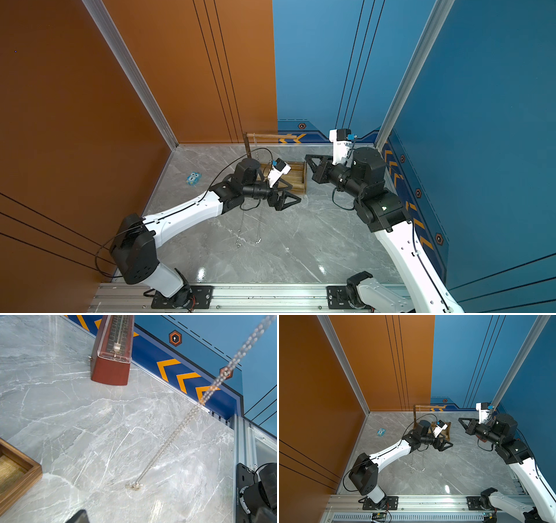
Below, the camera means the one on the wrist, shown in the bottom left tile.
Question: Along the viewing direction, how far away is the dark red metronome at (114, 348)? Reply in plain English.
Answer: It's roughly 42.5 cm from the lens.

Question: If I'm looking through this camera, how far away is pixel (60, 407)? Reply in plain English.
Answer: Its depth is about 40.1 cm.

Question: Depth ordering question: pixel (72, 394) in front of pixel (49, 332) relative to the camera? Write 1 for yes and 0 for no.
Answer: 1

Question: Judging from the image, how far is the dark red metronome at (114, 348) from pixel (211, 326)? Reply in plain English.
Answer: I get 28.4 cm.

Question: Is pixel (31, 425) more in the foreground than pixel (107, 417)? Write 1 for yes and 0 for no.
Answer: 1

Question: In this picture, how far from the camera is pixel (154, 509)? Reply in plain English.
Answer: Its depth is about 32.7 cm.

